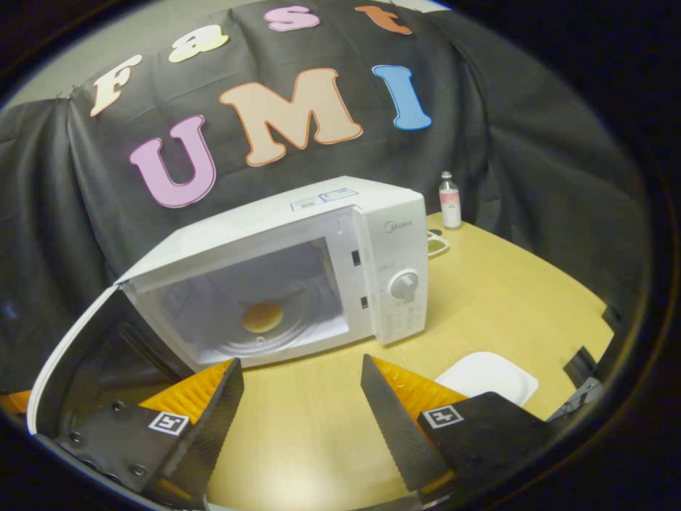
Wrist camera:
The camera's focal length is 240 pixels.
<question>distance camera point [227, 223]</question>
<answer>345 mm.</answer>
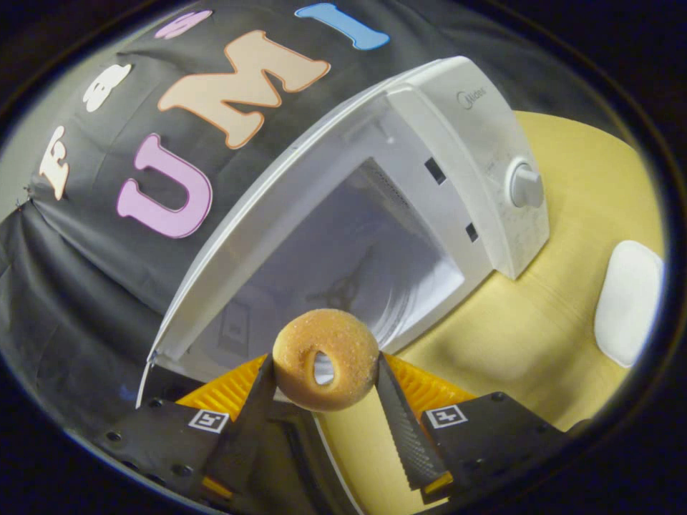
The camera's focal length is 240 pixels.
<question>distance camera point [424, 244]</question>
<answer>293 mm.</answer>
